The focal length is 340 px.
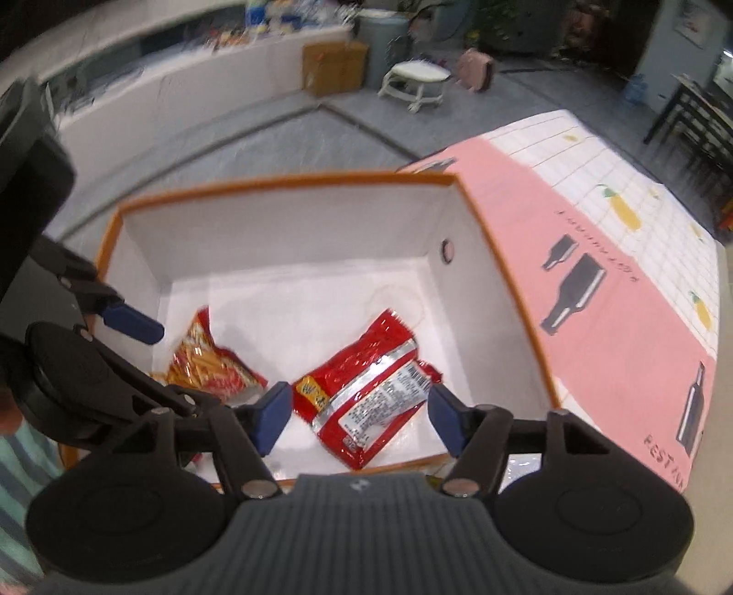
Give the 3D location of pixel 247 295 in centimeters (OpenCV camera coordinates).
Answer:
(-11.1, -1.3, 32.2)

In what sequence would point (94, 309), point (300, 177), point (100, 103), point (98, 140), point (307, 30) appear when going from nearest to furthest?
1. point (94, 309)
2. point (300, 177)
3. point (100, 103)
4. point (98, 140)
5. point (307, 30)

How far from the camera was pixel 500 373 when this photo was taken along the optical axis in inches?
9.26

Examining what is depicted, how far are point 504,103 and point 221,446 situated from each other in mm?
2094

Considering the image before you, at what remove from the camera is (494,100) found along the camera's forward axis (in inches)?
61.69

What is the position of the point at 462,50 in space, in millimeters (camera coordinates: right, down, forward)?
(796, -2049, 2071)

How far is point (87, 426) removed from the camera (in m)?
0.080

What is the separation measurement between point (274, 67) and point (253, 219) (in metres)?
1.385

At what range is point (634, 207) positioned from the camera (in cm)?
49.9

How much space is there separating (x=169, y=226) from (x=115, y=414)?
0.711ft

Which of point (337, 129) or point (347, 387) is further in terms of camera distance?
point (337, 129)

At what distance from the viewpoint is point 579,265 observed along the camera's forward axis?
1.287ft

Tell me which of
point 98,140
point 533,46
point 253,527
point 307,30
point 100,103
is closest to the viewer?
point 253,527

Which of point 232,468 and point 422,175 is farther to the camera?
point 422,175

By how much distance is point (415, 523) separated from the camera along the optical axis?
0.047 metres

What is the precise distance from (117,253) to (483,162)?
507 mm

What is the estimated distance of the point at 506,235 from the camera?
0.404 m

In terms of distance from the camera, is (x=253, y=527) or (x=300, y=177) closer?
(x=253, y=527)

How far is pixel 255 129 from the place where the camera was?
1.187 meters

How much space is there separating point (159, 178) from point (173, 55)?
2.168 ft

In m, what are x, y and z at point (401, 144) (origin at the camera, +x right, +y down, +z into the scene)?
(0.149, -0.619, 1.186)

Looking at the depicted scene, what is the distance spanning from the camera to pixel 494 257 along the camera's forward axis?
0.771 feet

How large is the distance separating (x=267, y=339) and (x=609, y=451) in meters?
0.281
